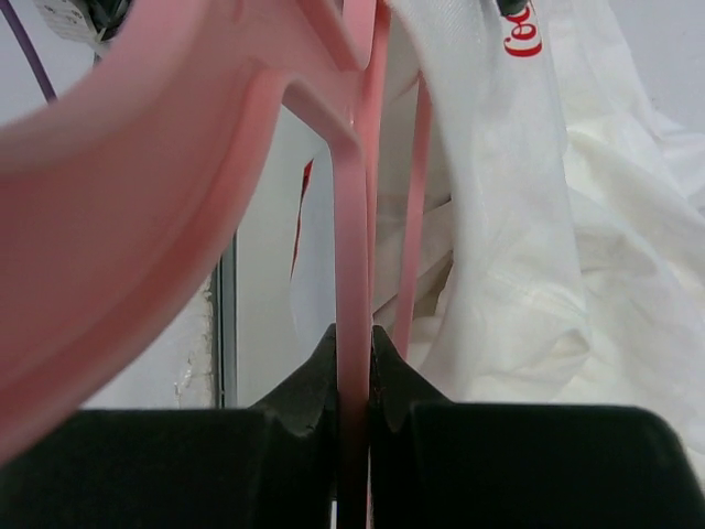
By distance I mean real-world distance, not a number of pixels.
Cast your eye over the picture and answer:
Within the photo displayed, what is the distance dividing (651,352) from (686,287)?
0.045m

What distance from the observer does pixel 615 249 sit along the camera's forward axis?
24.6cm

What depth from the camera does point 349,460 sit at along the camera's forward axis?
94 mm

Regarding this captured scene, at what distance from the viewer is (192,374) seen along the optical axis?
1.115 ft

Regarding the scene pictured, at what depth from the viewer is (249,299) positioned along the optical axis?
0.351 metres

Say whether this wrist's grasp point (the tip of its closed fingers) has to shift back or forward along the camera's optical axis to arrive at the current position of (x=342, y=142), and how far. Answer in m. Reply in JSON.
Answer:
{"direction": "back", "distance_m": 0.058}

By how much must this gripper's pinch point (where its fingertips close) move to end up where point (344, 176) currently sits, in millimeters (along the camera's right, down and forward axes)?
(-1, -42, -57)

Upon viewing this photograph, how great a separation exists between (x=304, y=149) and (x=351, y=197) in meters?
0.300

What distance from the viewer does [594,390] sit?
0.878 ft

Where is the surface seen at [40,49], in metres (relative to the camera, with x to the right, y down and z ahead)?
(-0.327, -0.225, 0.441)

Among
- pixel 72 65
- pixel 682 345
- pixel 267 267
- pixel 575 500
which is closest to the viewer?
pixel 575 500

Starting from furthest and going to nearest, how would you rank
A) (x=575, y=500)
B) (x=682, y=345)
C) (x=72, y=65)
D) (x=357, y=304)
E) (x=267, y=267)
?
(x=72, y=65), (x=267, y=267), (x=682, y=345), (x=357, y=304), (x=575, y=500)

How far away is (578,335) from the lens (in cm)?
24.3

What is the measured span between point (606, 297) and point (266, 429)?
266mm

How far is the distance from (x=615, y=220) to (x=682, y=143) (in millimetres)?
129

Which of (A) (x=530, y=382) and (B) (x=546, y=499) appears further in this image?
(A) (x=530, y=382)

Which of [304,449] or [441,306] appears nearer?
[304,449]

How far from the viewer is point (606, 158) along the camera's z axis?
0.839 feet

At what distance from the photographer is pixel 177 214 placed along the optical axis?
0.059 meters

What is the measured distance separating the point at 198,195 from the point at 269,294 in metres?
0.293

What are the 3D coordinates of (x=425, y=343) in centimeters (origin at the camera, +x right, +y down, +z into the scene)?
(4.2, 4.7, 26.6)

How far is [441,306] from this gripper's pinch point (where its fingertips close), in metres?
0.130

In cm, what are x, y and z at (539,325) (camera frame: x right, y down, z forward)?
(9.8, 3.2, 23.4)

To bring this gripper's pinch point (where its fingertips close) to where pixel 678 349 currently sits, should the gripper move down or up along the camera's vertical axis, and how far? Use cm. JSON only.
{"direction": "down", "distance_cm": 2.2}

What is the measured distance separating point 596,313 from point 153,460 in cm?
27.7

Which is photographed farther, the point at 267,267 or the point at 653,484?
the point at 267,267

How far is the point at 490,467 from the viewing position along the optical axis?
3.2 cm
